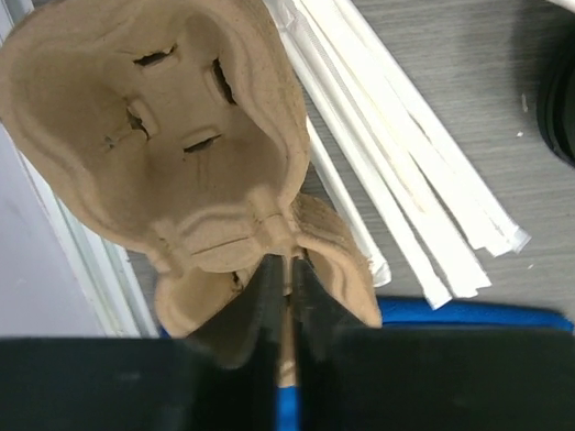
In terms of distance to the camera, which is greater: the point at (346, 262) or the point at (44, 317)? Answer in JSON.
Answer:
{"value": "point at (44, 317)"}
What distance separates the point at (227, 258) from the camera in mm? Answer in JSON.
Answer:
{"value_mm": 198}
distance camera the point at (528, 239)
In mm, please. Answer in JSON.
Answer:
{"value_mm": 270}
Guess how far the point at (507, 186) is from the lens. In mm, please. Answer in JSON.
Answer:
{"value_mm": 256}
depth of the point at (537, 151)
In mm, please. Answer in JSON.
Answer:
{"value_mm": 244}
How far are the point at (507, 186) and the point at (528, 239) from each other in mm? Answer in JSON.
Answer:
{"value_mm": 41}
How far is it from the point at (537, 151) over to the point at (346, 262) in mm? Answer in JSON.
Answer:
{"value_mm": 138}
the depth at the point at (418, 121) in mm? Answer in JSON.
Answer:
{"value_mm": 230}
